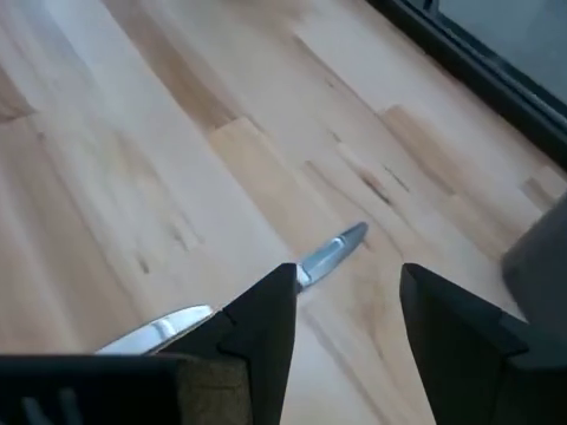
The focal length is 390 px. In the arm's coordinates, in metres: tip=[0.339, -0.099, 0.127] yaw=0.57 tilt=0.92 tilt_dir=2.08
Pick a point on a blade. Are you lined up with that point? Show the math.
Blade: pixel (315, 265)
Spot straight below the gripper: (318, 366)
Gap right in the picture ≈ -0.001 m
Gap up in the picture ≈ 0.063 m
Picture right, in the arm's axes = (cos(yaw), sin(yaw)) = (cos(0.57), sin(0.57)) = (0.842, 0.540)
Picture up, in the arm's axes = (-sin(yaw), cos(yaw)) = (-0.540, 0.842)
Move = gap right · picture right + gap up · picture up = -0.001 · (0.842, 0.540) + 0.063 · (-0.540, 0.842) = (-0.035, 0.053) m
Target = tip + move = (0.339, -0.099) + (-0.035, 0.053) = (0.304, -0.046) m
Distance to move = √((-0.035)² + 0.053²) = 0.064 m
Lined up (within 0.02 m)? 0.064 ≥ 0.02, so no
